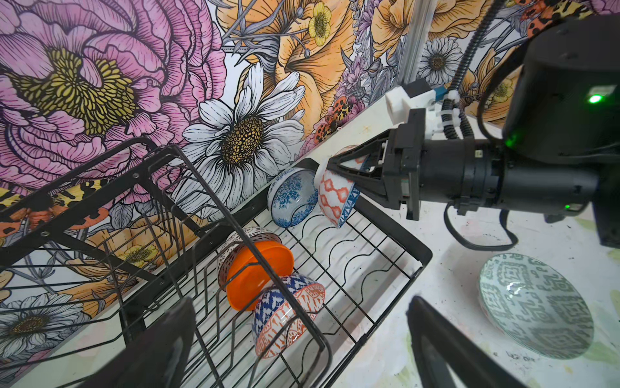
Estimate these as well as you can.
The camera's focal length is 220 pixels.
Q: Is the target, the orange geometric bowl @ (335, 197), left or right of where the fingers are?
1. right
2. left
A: 1
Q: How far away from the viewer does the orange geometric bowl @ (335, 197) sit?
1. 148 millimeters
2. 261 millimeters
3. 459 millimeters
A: 2
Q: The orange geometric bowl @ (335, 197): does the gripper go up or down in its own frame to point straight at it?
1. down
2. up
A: 1
